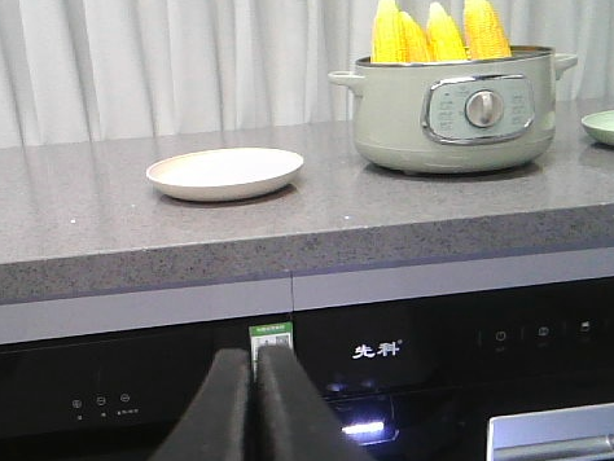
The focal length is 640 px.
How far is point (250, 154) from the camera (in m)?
0.870
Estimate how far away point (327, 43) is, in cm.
117.8
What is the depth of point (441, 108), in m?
0.708
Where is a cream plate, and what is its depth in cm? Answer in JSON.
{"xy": [227, 168], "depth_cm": 85.9}
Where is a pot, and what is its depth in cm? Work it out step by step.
Location: (463, 114)
Edge pixels: (452, 61), (461, 172)
Span in the image = sqrt((461 - 452)**2 + (172 - 61)**2) = 111 px
Actual span ~ 12.3 cm
Distance = focal length * actual span / span in the image = 640 * 12.3 / 111 = 70.9 cm
